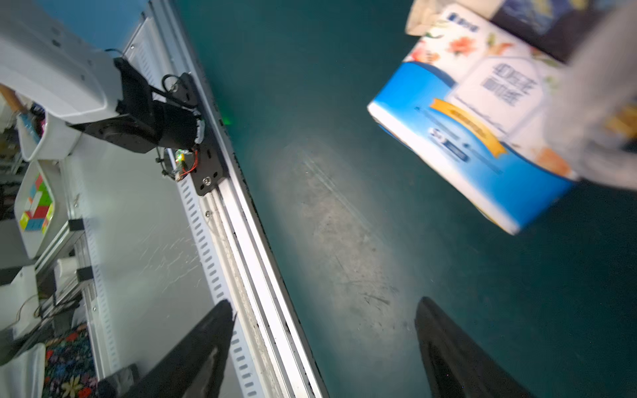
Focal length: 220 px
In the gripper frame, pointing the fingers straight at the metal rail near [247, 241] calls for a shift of 4.0 inches left and 4.6 inches down.
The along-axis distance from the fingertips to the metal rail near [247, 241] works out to 7.8 inches.
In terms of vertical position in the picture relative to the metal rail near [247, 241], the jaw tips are further down.
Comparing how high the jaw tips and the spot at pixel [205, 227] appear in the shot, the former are lower.
